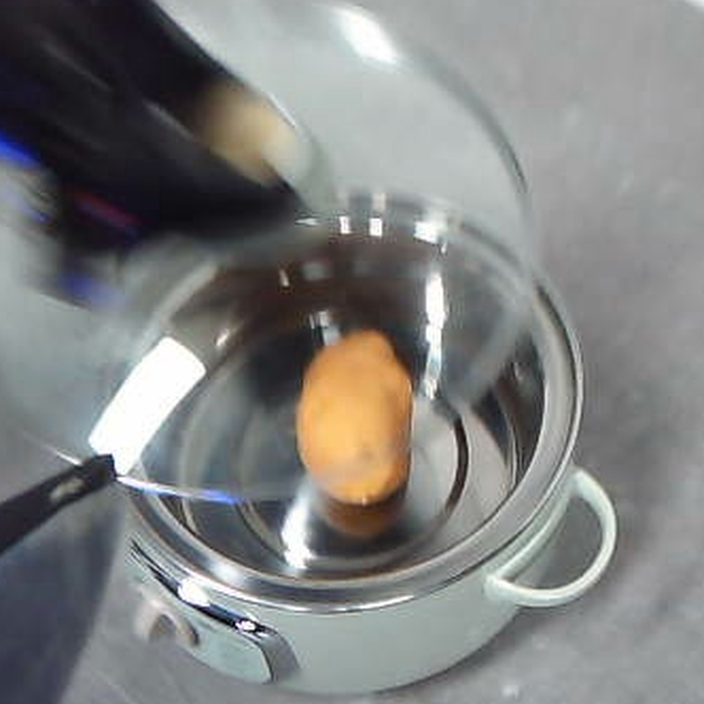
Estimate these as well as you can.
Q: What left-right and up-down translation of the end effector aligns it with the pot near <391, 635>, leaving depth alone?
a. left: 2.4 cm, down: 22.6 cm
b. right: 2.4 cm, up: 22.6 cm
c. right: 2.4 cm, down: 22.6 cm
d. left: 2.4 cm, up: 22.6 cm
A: a.
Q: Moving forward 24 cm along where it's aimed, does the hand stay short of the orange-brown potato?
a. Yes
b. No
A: a.
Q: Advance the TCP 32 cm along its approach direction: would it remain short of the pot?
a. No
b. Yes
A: a.
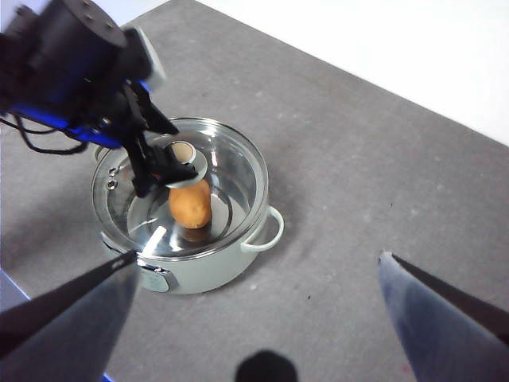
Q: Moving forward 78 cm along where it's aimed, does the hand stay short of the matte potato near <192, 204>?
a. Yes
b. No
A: b.
